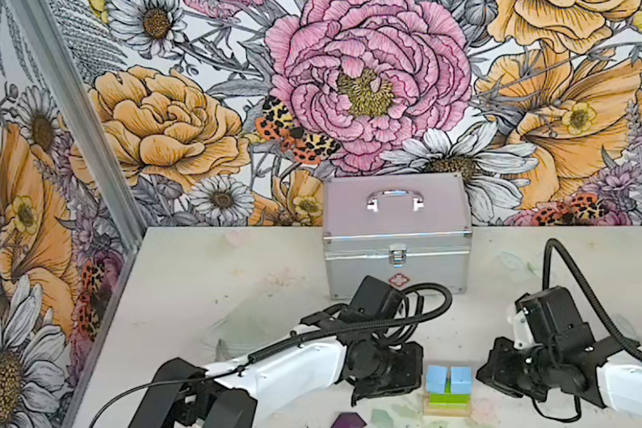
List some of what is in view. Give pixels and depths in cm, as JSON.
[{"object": "purple wood block", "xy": [348, 423], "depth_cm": 95.1}]
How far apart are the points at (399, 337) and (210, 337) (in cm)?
40.6
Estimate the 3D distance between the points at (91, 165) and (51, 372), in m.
0.369
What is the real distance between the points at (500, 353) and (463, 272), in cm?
28.4
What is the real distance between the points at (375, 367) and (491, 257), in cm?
48.3
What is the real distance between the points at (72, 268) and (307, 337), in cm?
58.6
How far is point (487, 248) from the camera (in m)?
1.188
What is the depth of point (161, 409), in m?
0.517
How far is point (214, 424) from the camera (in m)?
0.503
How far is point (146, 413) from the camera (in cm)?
52.0
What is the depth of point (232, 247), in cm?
118.9
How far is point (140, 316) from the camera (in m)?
1.092
